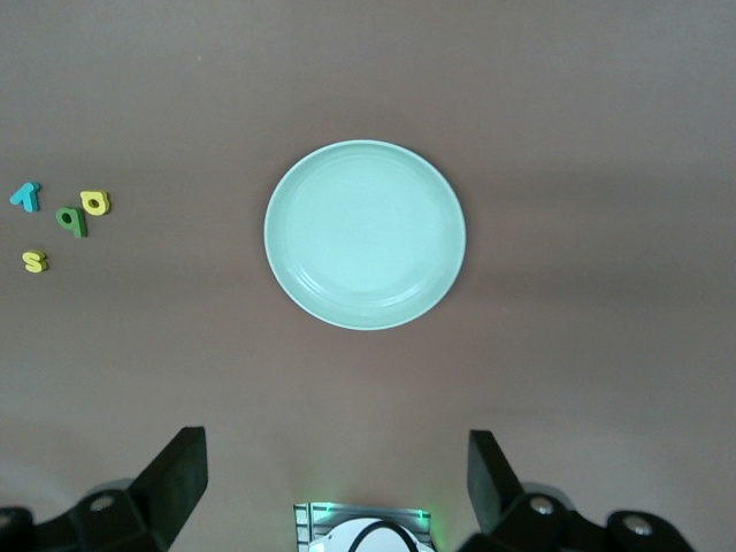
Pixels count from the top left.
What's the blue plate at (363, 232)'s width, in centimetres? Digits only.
19.8
